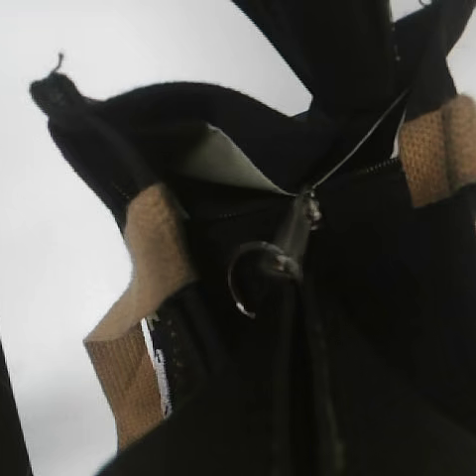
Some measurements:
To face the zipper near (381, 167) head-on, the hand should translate 22 mm right and 32 mm up.
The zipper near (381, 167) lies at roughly 131 mm from the camera.
